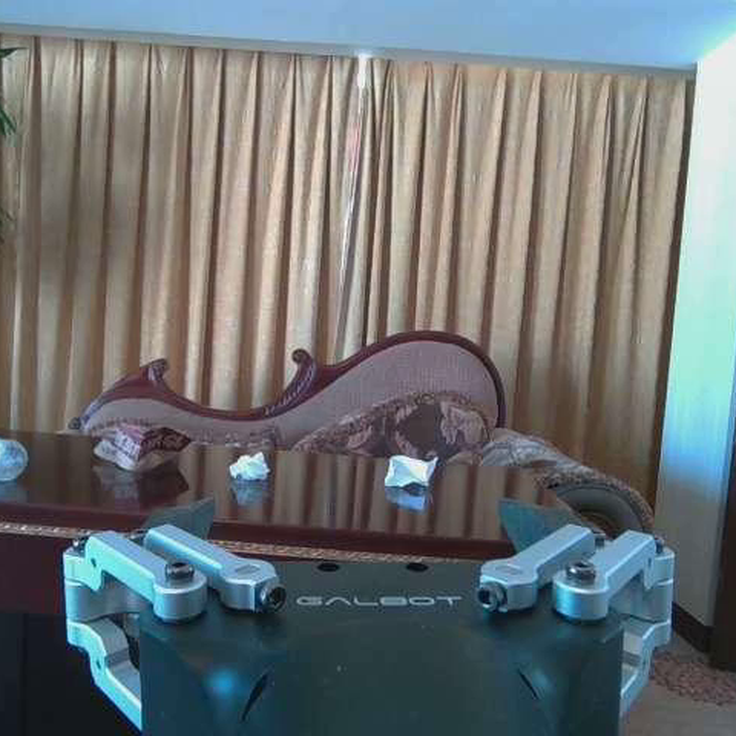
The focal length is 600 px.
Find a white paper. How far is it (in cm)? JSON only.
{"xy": [405, 471], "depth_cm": 99.7}
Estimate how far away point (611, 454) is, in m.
2.945
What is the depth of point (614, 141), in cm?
287.1
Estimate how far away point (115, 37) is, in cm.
279.7
